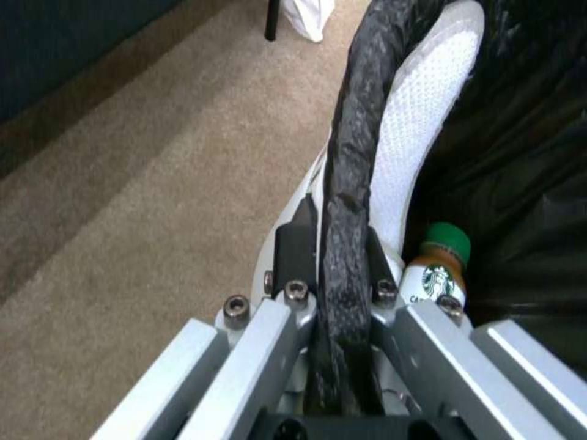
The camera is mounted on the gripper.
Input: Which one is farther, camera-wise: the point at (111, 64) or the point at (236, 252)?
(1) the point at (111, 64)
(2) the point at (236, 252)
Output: (1)
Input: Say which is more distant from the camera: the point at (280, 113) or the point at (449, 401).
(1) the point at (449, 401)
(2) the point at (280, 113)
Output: (2)
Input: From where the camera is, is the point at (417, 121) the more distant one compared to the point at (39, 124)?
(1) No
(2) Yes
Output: (1)
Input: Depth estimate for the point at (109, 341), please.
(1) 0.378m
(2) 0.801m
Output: (1)
